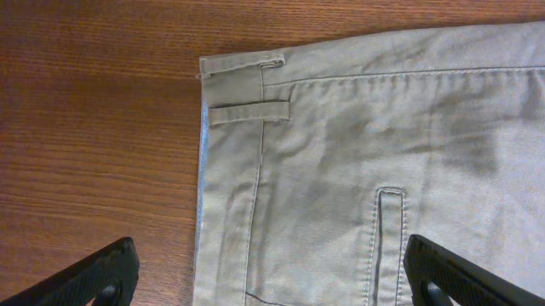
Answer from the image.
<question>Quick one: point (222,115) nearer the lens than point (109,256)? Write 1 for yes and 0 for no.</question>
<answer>0</answer>
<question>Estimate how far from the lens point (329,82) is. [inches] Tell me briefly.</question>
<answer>Roughly 7.3 inches from the viewpoint.</answer>
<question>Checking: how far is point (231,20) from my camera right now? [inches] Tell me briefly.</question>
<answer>7.7 inches from the camera.</answer>
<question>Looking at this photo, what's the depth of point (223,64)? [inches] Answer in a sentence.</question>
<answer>Its depth is about 7.6 inches.</answer>
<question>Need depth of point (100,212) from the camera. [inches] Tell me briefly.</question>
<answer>7.9 inches from the camera.</answer>
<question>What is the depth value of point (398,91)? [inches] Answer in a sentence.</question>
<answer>That's 7.0 inches.</answer>
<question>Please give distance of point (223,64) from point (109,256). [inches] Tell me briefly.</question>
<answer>About 5.8 inches.</answer>
